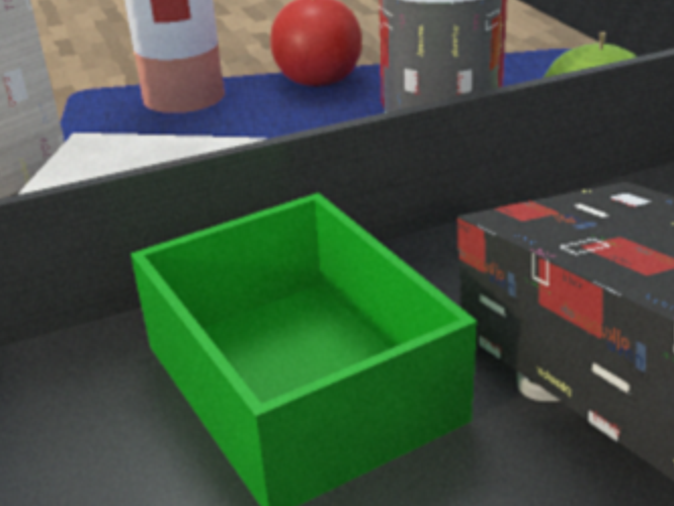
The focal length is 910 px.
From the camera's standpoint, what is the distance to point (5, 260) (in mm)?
416

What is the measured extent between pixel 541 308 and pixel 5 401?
0.234 m

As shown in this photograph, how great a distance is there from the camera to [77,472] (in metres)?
0.363

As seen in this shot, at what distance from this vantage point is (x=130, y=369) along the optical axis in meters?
0.416

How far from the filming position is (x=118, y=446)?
0.374 m

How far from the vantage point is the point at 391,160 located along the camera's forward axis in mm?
473

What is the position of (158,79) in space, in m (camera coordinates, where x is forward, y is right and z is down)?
(0.650, -0.126, -0.122)

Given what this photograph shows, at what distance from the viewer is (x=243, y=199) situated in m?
0.449

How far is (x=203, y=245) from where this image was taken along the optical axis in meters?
0.413

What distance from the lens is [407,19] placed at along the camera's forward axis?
48.3cm

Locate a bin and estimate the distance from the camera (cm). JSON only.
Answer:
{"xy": [296, 330], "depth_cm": 42.8}

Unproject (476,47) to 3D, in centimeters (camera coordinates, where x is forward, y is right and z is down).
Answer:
(48.8, 7.5, -11.0)
